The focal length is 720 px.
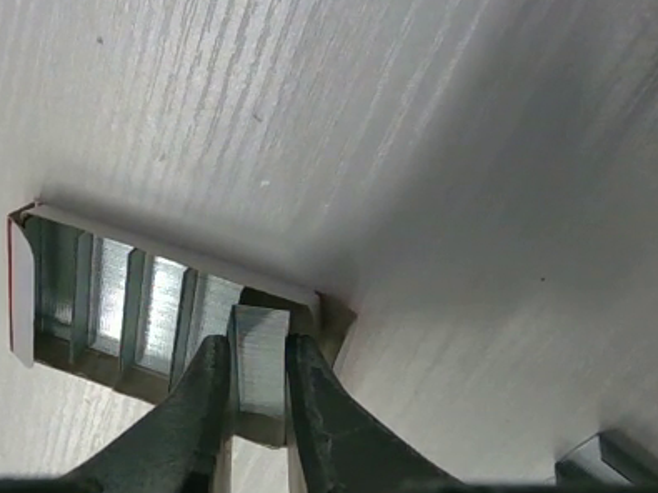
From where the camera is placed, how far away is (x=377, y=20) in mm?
125

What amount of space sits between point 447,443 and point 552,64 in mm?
86

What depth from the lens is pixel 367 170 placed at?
0.453 ft

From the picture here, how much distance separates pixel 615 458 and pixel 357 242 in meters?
0.071

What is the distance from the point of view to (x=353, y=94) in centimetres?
13.2

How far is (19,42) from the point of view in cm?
14.1

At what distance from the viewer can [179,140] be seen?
143mm

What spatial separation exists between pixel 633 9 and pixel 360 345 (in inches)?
3.20

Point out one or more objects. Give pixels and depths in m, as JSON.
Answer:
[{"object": "open box", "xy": [19, 290], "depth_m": 0.157}]

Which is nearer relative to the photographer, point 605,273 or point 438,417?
point 605,273

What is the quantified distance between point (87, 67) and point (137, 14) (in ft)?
0.052

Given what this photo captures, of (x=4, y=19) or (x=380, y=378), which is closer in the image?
(x=4, y=19)

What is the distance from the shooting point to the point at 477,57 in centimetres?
12.4

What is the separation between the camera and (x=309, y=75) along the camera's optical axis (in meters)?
0.132

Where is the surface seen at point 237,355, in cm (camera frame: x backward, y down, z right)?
(-15.3, 2.3, -2.0)

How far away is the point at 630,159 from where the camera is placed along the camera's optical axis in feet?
0.416

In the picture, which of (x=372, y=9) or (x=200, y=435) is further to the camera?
(x=372, y=9)

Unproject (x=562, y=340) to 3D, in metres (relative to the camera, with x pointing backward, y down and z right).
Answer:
(-0.145, 0.019, 0.046)
